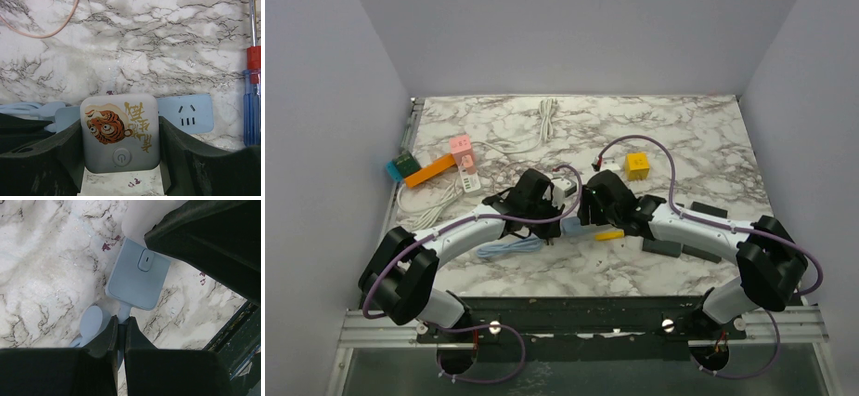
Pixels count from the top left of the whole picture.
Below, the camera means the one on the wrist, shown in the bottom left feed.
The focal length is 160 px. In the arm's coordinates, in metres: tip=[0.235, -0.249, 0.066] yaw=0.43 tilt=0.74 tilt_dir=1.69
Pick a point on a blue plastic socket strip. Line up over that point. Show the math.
Blue plastic socket strip: at (136, 281)
Spot straight below the gripper: (115, 308)
Offset right in the picture: about 0.006 m
Offset up in the picture: about 0.037 m
Picture right, in the arm's axes = (cos(yaw), sin(yaw)) = (cos(0.43), sin(0.43)) = (0.909, 0.417)
Picture up, in the arm's axes = (-sin(yaw), cos(yaw)) = (-0.417, 0.909)
Move = offset right * picture right + offset up * picture up = 0.006 * (0.909, 0.417) + 0.037 * (-0.417, 0.909) = (-0.010, 0.036) m
New position = tip + move = (0.235, -0.249) + (-0.010, 0.036) = (0.225, -0.213) m
Distance to move = sqrt((-0.010)^2 + 0.036^2) = 0.037 m
Lined up already (within 0.02 m)? 0.037 >= 0.02, so no
